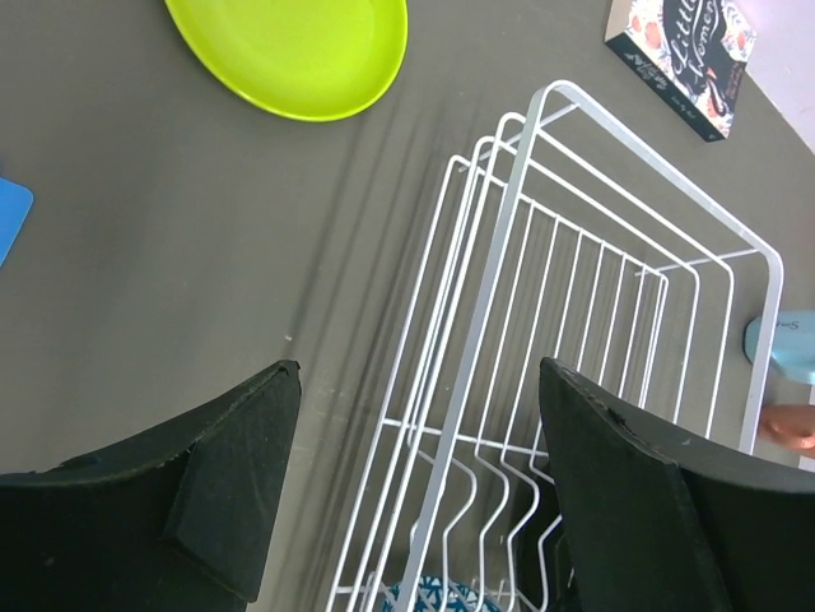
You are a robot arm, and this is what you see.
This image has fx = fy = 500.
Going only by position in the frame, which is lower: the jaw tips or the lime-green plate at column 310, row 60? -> the jaw tips
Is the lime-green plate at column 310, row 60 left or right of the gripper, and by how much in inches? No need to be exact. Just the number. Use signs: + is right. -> -3
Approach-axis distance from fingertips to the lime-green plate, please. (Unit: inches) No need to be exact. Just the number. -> 9
